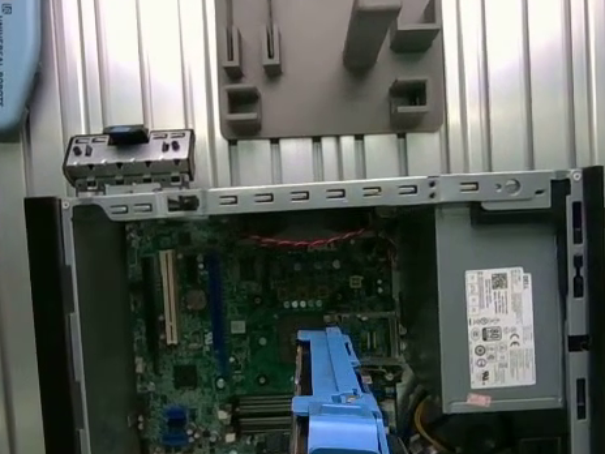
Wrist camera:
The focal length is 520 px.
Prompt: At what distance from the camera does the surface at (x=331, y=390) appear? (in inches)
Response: about 6.2 inches

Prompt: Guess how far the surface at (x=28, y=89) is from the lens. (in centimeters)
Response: about 46.9 centimeters

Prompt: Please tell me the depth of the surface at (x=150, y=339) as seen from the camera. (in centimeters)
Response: about 47.1 centimeters

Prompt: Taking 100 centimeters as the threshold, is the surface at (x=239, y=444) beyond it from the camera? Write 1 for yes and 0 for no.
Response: 0

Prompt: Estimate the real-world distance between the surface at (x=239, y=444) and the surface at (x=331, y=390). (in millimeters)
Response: about 355 millimeters

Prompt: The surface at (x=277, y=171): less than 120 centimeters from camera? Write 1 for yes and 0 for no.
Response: 1

